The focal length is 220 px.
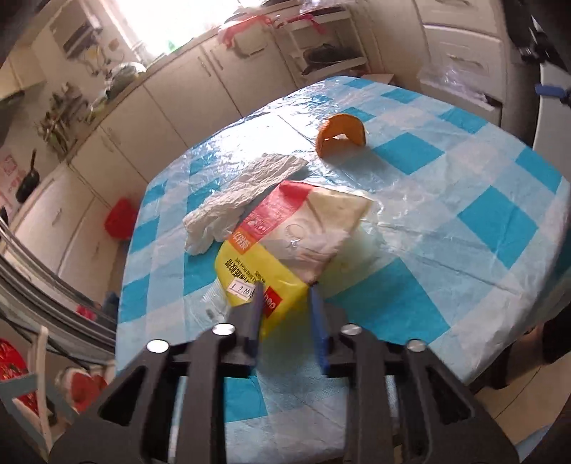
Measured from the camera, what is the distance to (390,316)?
108mm

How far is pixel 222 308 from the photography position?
0.511 feet

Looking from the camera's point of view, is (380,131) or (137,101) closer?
(380,131)

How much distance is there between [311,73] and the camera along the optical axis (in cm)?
87.0

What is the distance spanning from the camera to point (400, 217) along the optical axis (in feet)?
0.472

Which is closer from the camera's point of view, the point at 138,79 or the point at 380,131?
the point at 380,131

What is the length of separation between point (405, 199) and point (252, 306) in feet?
0.445

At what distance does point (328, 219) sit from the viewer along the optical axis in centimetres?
11.6

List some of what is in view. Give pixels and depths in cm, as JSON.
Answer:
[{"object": "orange peel", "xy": [344, 124], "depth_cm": 19.8}, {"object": "red bin", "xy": [121, 217], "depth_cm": 106.7}, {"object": "crumpled white tissue", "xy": [239, 199], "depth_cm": 21.2}, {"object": "blue-checked tablecloth", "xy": [464, 221], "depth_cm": 11.6}]

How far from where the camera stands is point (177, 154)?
116.7 cm

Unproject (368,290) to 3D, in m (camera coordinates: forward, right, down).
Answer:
(0.123, 0.051, 0.035)

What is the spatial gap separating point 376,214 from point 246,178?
5.92 inches

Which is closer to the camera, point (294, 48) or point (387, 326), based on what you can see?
point (387, 326)

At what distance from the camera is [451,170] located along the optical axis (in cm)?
14.5

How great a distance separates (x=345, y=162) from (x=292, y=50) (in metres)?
1.047

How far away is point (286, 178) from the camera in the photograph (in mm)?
225

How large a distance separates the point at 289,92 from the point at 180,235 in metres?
1.196

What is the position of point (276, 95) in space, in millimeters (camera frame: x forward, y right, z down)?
(1097, -45, -789)
